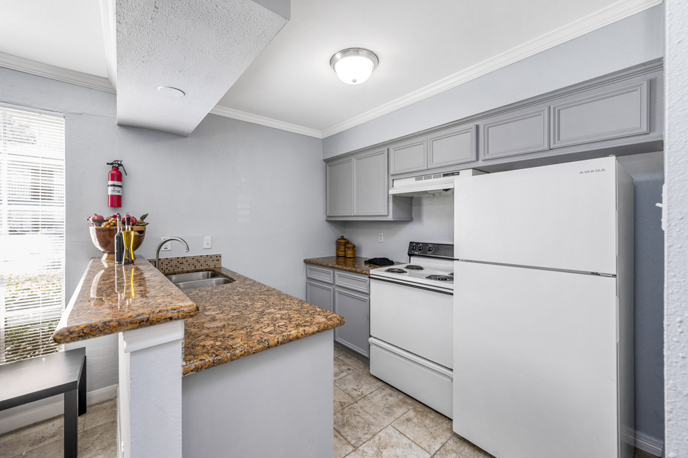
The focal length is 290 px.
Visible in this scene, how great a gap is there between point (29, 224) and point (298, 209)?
86.4 inches

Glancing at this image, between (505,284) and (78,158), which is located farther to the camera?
(78,158)

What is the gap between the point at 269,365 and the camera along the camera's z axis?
1.09 metres

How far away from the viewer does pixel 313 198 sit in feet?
11.7

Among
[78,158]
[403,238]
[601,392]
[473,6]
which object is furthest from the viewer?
[403,238]

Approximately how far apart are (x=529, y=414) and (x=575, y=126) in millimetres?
1643

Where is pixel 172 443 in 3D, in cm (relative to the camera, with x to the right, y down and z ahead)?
(-49, 61, 82)

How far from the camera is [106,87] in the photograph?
225 cm

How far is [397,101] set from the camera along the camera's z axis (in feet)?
8.79

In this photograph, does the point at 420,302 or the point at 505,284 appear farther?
the point at 420,302

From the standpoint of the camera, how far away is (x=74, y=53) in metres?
1.90

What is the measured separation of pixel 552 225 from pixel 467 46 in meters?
1.28

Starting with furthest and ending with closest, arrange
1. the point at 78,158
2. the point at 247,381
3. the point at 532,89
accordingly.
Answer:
1. the point at 78,158
2. the point at 532,89
3. the point at 247,381

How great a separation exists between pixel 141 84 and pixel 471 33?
199 centimetres

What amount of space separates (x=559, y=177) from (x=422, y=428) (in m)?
1.75

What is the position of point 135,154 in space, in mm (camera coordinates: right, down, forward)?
(-1743, -621, 2418)

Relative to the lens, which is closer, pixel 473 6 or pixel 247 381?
pixel 247 381

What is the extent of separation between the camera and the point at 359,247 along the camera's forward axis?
11.9 feet

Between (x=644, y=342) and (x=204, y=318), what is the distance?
2.42 metres

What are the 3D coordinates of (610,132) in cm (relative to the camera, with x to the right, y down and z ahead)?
(146, -53, 159)

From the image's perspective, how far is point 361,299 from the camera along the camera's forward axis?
109 inches

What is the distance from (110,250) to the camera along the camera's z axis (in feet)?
6.34

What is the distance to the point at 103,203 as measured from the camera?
89.3 inches
